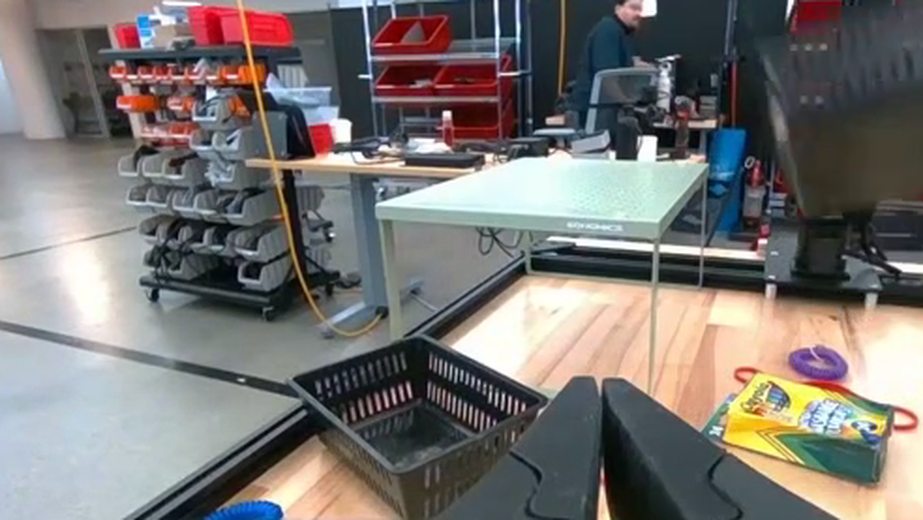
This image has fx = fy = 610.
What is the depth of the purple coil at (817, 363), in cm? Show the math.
Actual span ≈ 5.0 cm
Edge pixels: (788, 363), (847, 363)
Span in pixels = 847 - 788 = 59 px
Distance = focal length · actual span / span in pixels = 610 · 5.0 / 59 = 51.7 cm
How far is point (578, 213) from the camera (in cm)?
44.9
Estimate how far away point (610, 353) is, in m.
0.577
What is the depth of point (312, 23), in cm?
485.7
